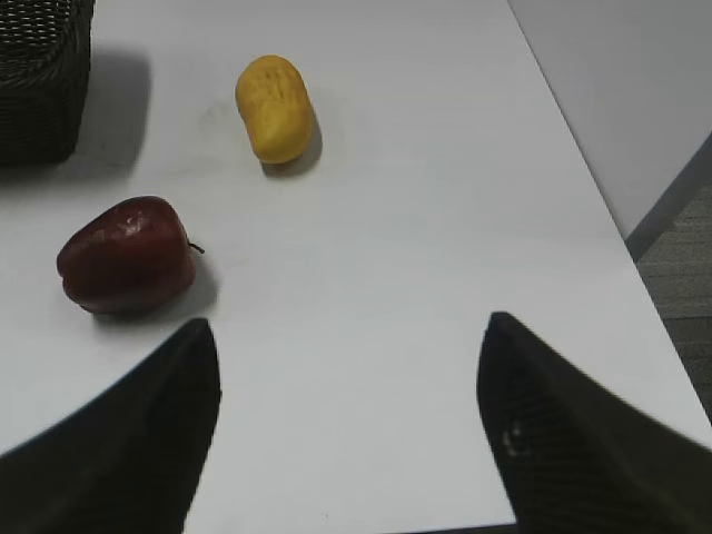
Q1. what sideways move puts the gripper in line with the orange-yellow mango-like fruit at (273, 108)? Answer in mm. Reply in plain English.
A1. The side offset from the fingertips to the orange-yellow mango-like fruit at (273, 108) works out to 61 millimeters left.

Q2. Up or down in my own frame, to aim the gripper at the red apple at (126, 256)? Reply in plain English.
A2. In the gripper's own frame, the vertical direction toward the red apple at (126, 256) is down.

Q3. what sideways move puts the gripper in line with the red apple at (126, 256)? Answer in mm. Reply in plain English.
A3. The side offset from the fingertips to the red apple at (126, 256) works out to 142 millimeters left.

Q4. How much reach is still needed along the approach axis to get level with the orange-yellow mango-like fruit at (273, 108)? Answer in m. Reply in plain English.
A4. Depth-wise, along the approach, the orange-yellow mango-like fruit at (273, 108) lies in front of the fingers by 0.377 meters.

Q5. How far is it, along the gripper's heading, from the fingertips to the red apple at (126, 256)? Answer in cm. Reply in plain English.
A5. The approach depth from the fingertips to the red apple at (126, 256) is about 22.3 centimeters.

